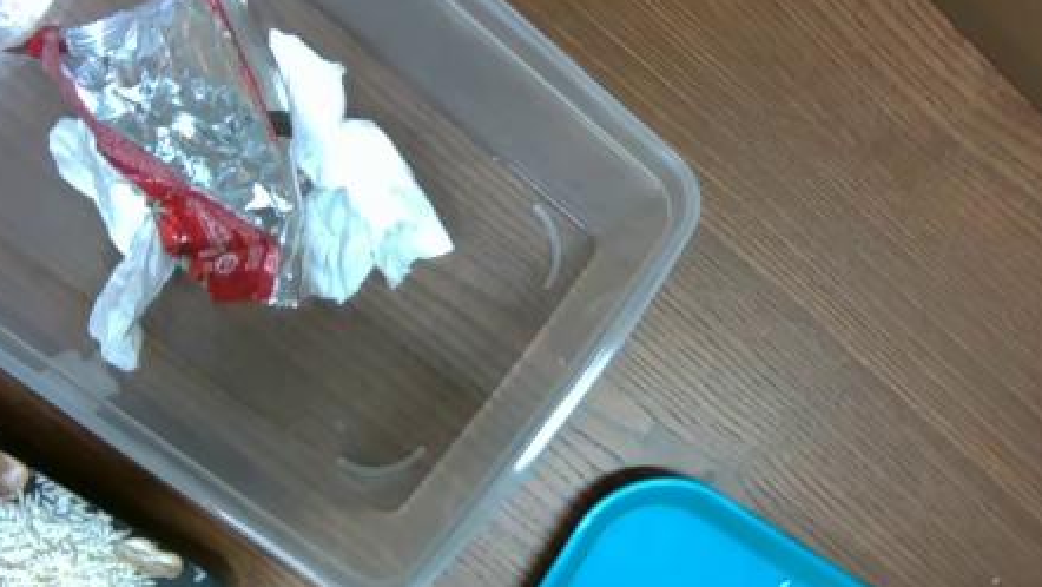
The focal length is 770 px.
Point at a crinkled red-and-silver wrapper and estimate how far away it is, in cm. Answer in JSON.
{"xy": [163, 71], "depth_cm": 27.1}
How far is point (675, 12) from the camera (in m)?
0.364
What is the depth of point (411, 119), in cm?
34.4
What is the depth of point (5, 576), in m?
0.308
